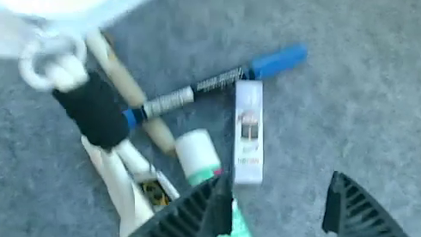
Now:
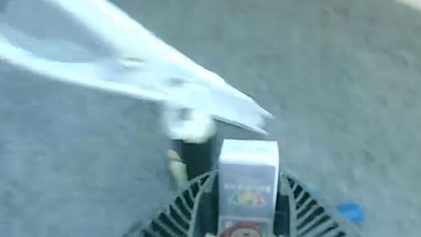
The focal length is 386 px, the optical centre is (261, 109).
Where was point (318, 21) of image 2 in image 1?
out of view
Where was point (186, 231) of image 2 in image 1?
on the gripper
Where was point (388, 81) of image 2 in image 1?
out of view
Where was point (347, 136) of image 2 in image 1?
out of view
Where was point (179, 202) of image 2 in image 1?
on the gripper
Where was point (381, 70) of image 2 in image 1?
out of view
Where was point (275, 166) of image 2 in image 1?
moved
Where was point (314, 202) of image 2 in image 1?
on the gripper
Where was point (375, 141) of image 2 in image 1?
out of view
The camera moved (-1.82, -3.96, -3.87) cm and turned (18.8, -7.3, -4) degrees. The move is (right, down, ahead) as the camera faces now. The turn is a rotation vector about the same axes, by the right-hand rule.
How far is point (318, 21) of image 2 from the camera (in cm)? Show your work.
In image 1: out of view, so can't triangulate
Depth by eye ≈ 44.8 cm
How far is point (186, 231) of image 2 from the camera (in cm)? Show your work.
In image 1: it moves with the camera, so can't triangulate
Depth by eye ≈ 9.9 cm
